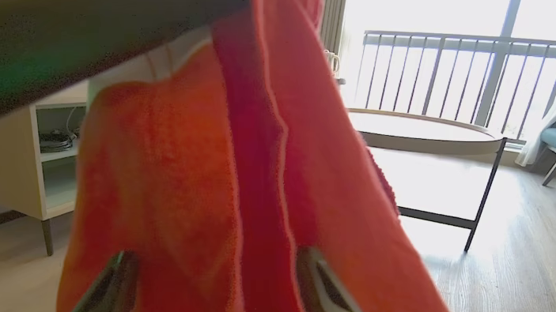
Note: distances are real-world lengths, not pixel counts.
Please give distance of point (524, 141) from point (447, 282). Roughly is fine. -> approximately 2.4 m
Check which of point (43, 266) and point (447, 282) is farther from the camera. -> point (447, 282)
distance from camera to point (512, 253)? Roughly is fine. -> approximately 1.6 m
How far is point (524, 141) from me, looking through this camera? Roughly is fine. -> approximately 3.3 m
